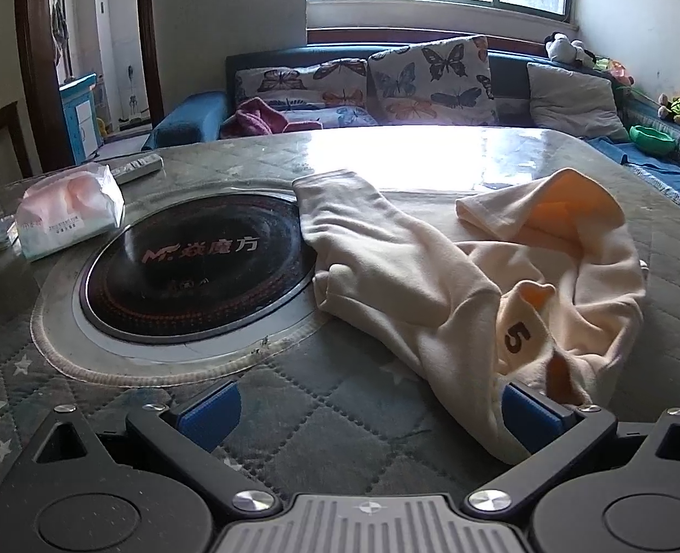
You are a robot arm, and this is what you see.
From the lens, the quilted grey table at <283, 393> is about 22.4 cm away.
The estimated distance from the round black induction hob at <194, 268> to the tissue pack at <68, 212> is 17.3 cm.
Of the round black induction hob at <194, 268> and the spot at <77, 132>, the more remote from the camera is the spot at <77, 132>.
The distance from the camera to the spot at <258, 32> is 173.4 cm.
